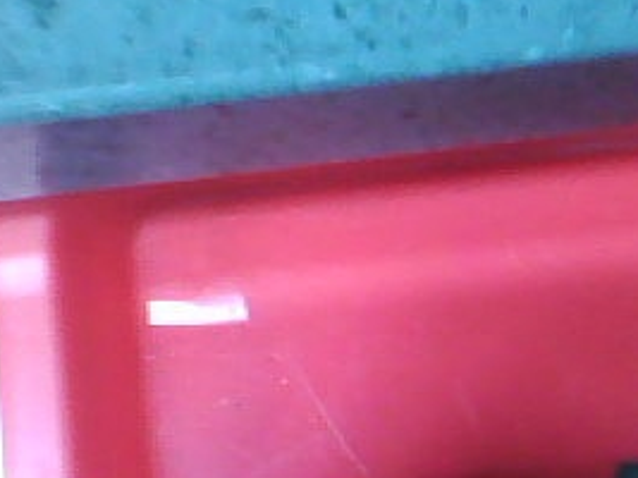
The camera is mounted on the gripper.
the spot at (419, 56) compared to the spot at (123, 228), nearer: The spot at (419, 56)
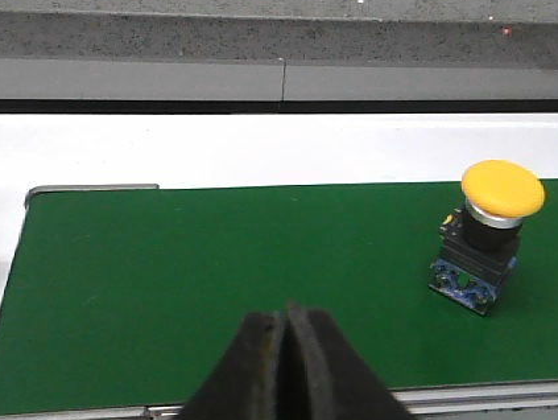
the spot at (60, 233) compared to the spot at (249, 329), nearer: The spot at (249, 329)
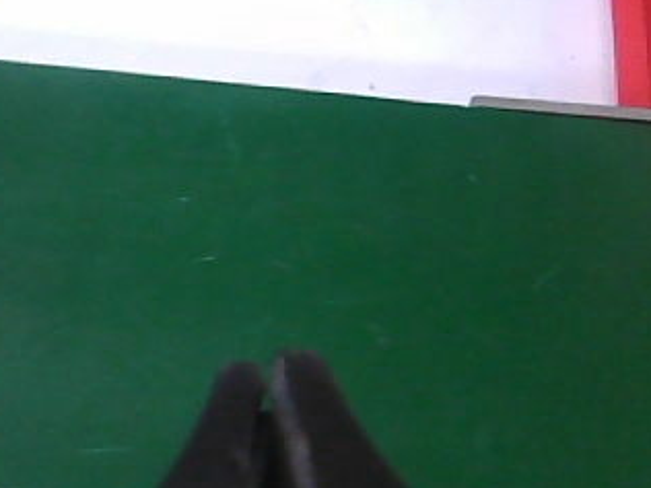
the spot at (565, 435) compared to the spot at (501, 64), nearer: The spot at (565, 435)
